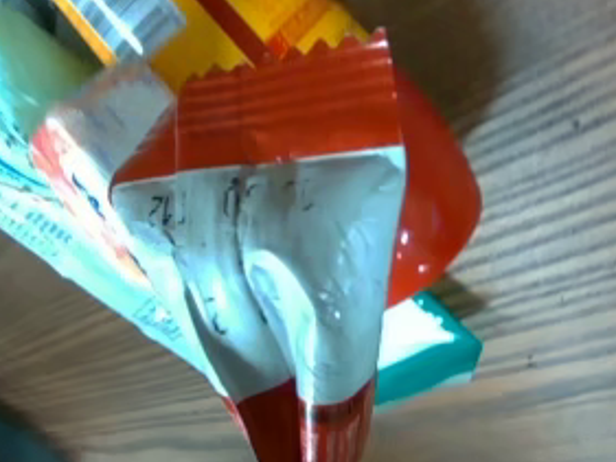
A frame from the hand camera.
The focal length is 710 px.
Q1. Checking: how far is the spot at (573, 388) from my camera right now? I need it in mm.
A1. The depth is 283 mm.

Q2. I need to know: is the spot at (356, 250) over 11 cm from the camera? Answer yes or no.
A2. no

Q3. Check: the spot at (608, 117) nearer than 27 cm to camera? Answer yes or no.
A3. yes

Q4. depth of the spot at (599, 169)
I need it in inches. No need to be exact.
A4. The camera is 8 in from the spot at (599, 169).

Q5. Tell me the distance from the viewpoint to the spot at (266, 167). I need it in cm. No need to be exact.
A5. About 7 cm from the camera.

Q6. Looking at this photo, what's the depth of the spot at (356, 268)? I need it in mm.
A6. Roughly 68 mm.

